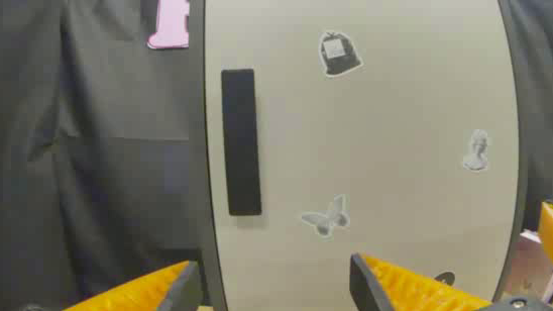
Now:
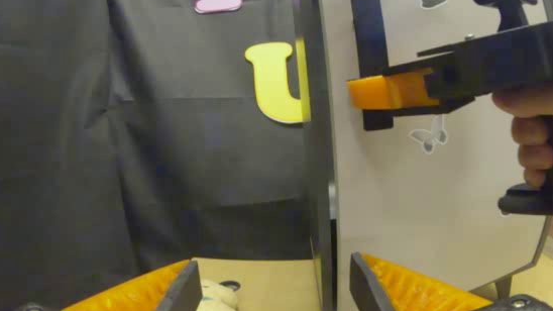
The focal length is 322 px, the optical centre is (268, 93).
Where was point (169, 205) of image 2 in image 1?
[111, 243]
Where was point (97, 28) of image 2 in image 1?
[48, 59]
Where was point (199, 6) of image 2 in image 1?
[151, 41]
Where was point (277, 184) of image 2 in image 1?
hidden
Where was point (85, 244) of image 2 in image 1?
[27, 275]
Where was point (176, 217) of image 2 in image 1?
[118, 256]
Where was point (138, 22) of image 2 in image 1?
[89, 55]
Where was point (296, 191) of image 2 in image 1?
hidden
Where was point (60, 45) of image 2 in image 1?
[8, 76]
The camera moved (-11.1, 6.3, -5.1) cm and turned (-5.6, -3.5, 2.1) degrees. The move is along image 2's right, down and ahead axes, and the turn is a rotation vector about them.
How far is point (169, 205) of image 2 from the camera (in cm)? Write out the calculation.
Same point in image 1: (111, 243)
Lens distortion: too large to triangulate
Depth by eye ≈ 105.4 cm
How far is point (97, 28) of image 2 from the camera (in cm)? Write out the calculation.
Same point in image 1: (48, 59)
Lens distortion: too large to triangulate
Depth by eye ≈ 104.7 cm
